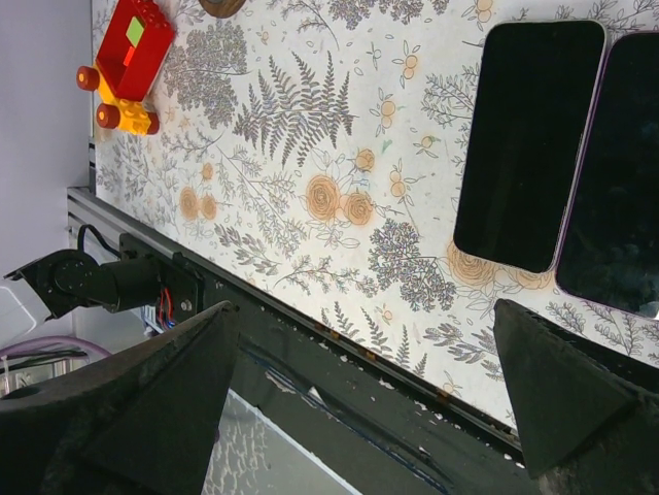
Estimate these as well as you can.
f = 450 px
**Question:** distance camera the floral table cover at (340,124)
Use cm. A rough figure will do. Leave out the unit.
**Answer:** 37

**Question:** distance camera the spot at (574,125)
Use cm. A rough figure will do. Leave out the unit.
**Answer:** 24

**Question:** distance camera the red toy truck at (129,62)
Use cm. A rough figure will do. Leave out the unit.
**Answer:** 53

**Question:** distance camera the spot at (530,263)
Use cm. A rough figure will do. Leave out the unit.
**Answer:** 27

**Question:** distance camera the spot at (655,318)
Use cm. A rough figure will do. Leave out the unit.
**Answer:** 23

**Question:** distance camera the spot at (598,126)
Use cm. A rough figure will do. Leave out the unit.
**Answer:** 23

